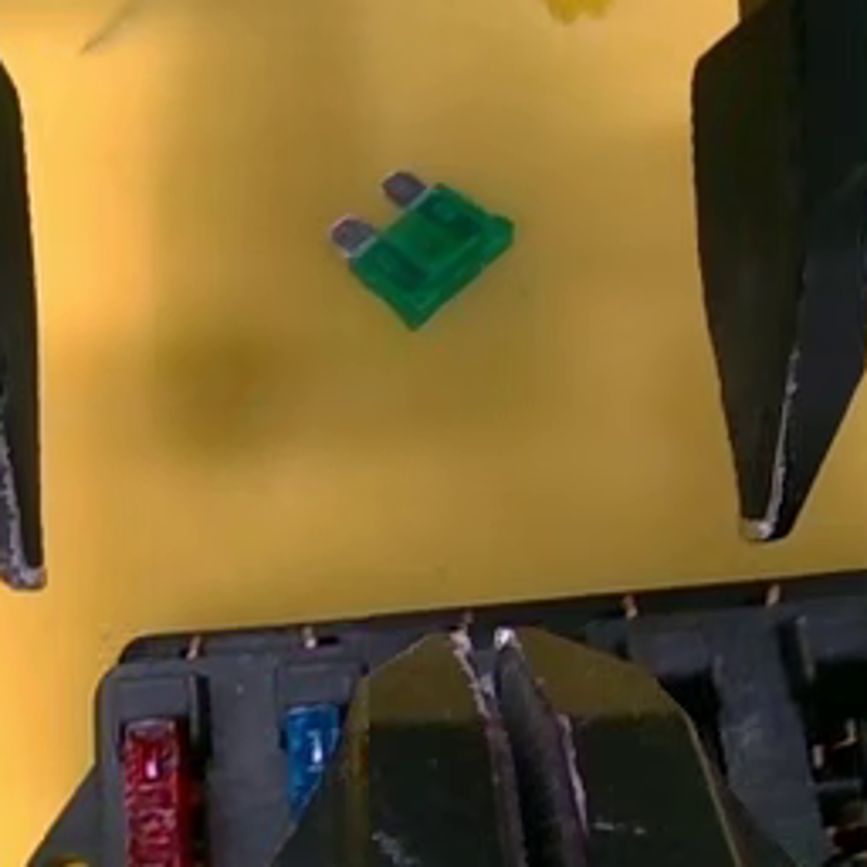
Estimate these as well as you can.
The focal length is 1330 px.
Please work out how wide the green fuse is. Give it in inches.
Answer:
0.7
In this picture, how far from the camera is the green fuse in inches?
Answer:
6.6
